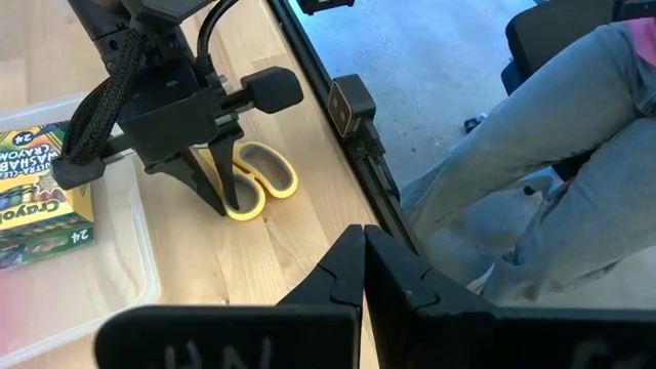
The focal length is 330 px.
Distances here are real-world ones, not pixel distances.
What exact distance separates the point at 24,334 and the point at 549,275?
2.620 ft

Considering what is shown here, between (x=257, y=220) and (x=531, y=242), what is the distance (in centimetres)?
60.3

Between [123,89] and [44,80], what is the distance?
0.245 meters

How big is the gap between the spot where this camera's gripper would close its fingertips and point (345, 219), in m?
0.204

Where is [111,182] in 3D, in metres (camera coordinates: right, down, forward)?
(-0.206, -0.005, 0.309)

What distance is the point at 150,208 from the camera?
11.88 inches

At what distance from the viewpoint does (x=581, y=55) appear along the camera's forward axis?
527 mm

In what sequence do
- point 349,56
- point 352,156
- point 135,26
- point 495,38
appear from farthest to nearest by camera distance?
1. point 495,38
2. point 349,56
3. point 352,156
4. point 135,26

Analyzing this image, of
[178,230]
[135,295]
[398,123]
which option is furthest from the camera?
[398,123]

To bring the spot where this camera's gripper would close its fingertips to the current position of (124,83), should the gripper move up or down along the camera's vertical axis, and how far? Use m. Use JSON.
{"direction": "up", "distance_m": 0.084}

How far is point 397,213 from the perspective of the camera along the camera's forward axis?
318mm

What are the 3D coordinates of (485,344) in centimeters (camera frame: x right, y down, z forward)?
(1.6, 1.7, 3.5)

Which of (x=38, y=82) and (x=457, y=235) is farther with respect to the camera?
(x=457, y=235)

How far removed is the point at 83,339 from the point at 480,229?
112.2cm

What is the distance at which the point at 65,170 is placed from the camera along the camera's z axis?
22.5 centimetres

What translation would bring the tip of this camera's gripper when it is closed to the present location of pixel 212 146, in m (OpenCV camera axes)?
(-0.105, -0.053, 0.156)

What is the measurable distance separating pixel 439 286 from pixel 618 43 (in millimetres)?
636

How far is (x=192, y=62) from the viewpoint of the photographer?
0.738 feet

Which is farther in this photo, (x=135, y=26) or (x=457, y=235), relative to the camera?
(x=457, y=235)

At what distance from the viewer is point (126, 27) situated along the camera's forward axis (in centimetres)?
21.0

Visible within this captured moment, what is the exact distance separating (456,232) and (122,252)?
1035mm

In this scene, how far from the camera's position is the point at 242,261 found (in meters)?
0.288

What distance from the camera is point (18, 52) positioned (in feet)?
1.223

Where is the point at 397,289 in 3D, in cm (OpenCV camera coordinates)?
(1.3, 2.0, 6.5)

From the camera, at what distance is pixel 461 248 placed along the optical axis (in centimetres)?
109.2

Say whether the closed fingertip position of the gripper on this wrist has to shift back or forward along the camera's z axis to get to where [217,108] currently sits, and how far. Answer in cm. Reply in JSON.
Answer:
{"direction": "forward", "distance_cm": 10.8}

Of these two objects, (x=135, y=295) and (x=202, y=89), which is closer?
(x=202, y=89)
